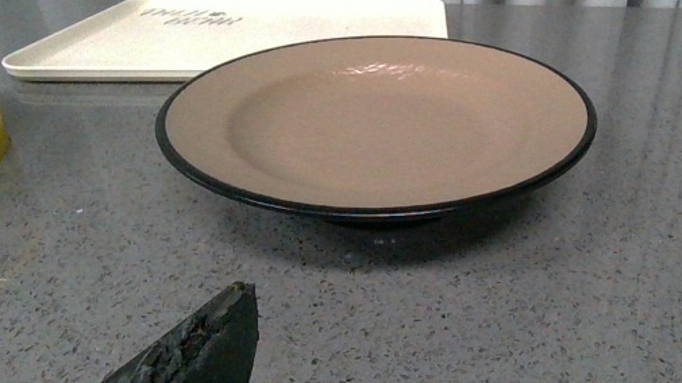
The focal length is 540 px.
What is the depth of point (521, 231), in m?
0.265
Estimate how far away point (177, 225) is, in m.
0.266
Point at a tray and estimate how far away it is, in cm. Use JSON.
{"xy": [258, 38], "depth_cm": 54.7}
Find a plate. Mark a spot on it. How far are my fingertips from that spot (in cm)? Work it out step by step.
Where the fingertips would meet: at (461, 299), depth ≈ 10.0 cm
Plate: at (380, 119), depth ≈ 33.2 cm
Ahead = object depth − fingertip depth = 33.2 − 10.0 = 23.2 cm
Right of the fingertips ≈ -3.2 cm
Down from the fingertips ≈ -5.9 cm
Straight-line distance = √(ahead² + right² + down²) = √(23.2² + (-3.2)² + (-5.9)²) = 24.2 cm
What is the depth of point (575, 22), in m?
0.629
